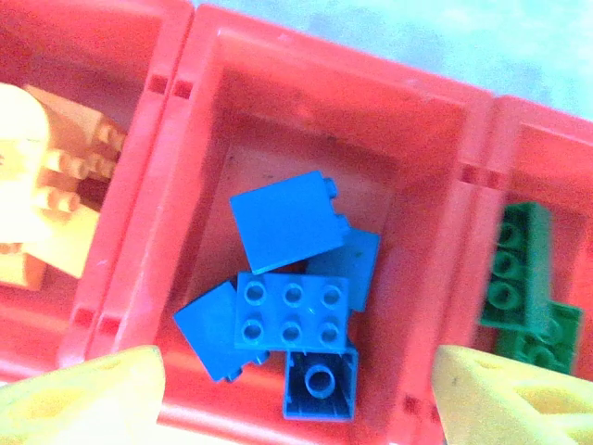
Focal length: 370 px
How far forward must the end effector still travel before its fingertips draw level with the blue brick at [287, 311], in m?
About 0.06m.
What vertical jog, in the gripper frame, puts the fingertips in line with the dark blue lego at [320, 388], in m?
Down 0.07m.
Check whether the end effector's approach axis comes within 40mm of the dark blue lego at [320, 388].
No.
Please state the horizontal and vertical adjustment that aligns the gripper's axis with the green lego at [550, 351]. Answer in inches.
Right 5in / down 3in.
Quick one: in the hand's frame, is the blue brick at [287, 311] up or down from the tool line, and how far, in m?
Down 0.03m.
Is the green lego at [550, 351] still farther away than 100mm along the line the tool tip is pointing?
No.
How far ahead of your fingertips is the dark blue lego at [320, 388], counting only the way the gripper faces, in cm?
About 5cm.
